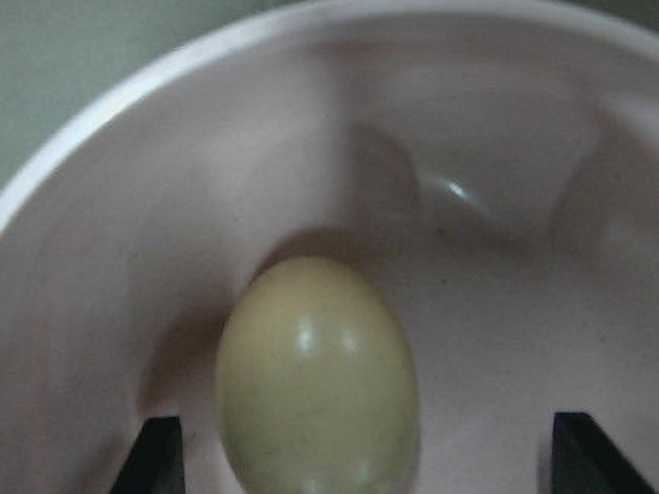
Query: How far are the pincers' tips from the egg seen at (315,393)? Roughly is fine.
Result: Looks like 4 centimeters.
